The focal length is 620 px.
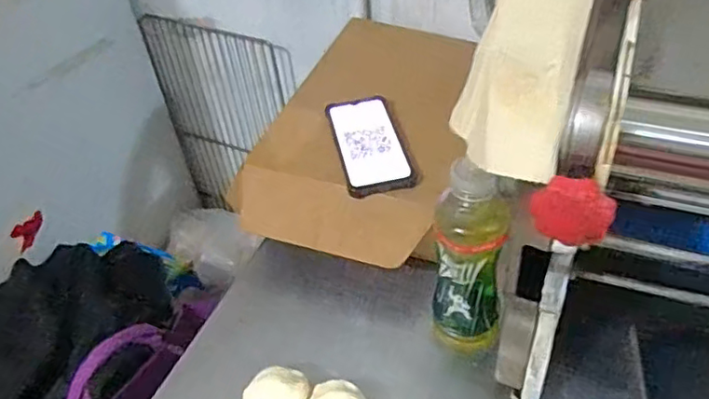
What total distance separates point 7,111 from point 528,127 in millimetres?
958

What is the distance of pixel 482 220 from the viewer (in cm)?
53.0

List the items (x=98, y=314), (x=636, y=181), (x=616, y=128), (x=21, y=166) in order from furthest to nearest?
(x=21, y=166) > (x=98, y=314) > (x=636, y=181) > (x=616, y=128)

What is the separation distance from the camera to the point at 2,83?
39.58 inches

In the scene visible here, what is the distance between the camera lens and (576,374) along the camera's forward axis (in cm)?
59.9

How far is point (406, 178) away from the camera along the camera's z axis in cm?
70.2

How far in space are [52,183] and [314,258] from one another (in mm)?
663

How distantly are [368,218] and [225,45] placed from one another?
2.109 feet

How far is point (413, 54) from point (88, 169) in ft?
2.212

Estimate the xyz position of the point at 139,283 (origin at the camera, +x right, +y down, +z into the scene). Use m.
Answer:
(-0.342, 0.134, 0.997)

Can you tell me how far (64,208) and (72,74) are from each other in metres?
0.241

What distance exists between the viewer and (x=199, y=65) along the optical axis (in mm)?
1227

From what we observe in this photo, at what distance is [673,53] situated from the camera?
0.434 metres

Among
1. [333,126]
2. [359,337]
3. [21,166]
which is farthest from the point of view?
[21,166]

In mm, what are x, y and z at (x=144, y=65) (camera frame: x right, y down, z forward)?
(-408, -261, 1218)

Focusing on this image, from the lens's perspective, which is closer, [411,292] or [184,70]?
[411,292]

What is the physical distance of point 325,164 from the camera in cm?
72.5

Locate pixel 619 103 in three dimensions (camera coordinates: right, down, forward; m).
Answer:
(0.150, -0.054, 0.342)

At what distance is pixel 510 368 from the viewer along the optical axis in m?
0.555

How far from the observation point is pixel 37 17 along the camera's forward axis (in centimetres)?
102.0

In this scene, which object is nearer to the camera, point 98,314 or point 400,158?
point 400,158

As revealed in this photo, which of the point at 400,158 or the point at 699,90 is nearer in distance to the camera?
the point at 699,90

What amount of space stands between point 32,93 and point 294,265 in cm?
64.3
